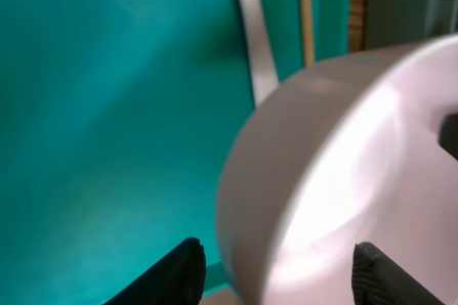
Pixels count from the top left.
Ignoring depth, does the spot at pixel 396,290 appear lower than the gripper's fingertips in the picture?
Yes.
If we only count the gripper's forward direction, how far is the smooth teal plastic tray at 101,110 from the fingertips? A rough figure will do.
0.10m ahead.
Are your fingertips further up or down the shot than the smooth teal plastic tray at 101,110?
The fingertips are further down in the shot.
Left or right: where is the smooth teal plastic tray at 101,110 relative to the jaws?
From what I can see, left.
